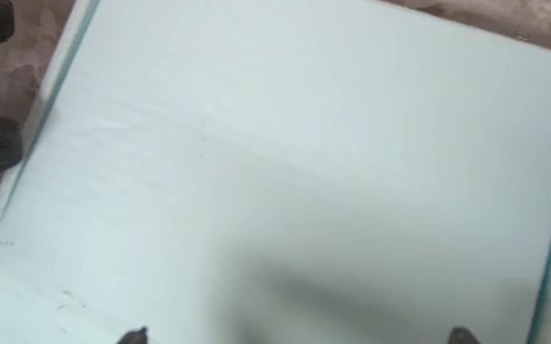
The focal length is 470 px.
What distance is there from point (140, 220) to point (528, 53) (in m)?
0.110

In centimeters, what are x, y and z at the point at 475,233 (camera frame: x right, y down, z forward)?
(4.8, 1.3, 11.5)

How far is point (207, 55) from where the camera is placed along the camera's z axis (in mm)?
133

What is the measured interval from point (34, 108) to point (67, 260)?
0.044 m

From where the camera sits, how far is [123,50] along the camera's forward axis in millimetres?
140

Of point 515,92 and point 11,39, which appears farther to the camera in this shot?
point 11,39

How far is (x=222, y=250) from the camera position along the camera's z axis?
0.128 meters

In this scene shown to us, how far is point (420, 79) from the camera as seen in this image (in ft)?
0.392

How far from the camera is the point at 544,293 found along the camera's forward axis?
0.365 ft

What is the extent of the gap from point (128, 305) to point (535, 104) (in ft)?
0.378

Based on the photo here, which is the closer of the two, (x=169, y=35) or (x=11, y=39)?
(x=169, y=35)

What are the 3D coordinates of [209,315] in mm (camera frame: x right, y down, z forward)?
(-16, 33, 129)

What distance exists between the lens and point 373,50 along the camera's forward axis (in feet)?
0.402

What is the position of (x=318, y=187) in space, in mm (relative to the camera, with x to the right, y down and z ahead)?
(11, 3, 124)

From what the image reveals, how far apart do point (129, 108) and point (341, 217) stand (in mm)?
67

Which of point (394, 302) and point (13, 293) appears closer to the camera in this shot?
point (394, 302)

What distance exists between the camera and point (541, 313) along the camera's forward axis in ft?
0.365

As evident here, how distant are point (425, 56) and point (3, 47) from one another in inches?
6.99

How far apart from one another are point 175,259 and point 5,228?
54 millimetres

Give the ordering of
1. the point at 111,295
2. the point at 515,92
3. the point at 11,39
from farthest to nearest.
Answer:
the point at 11,39, the point at 111,295, the point at 515,92

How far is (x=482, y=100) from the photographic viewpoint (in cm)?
11.6

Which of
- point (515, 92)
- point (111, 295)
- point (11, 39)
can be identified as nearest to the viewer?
point (515, 92)

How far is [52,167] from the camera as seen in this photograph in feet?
0.467
